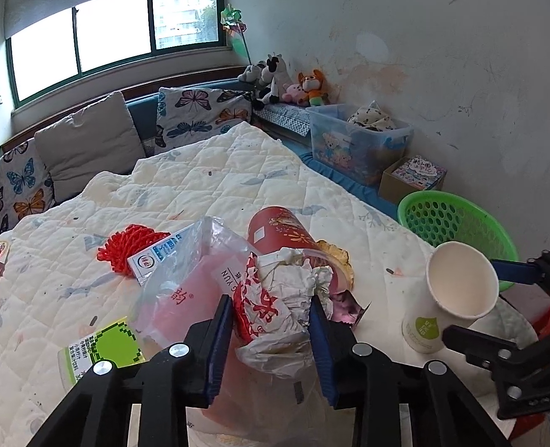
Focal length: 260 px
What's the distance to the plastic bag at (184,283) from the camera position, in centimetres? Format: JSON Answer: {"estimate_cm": 13}
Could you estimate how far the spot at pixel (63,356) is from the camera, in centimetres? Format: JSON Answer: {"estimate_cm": 13}
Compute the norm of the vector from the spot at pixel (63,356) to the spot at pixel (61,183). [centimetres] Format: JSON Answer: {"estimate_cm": 142}
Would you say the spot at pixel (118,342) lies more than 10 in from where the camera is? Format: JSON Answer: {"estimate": false}
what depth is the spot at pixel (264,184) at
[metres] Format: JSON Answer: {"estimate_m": 0.42}
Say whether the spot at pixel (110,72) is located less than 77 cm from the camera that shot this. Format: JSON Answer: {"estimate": false}
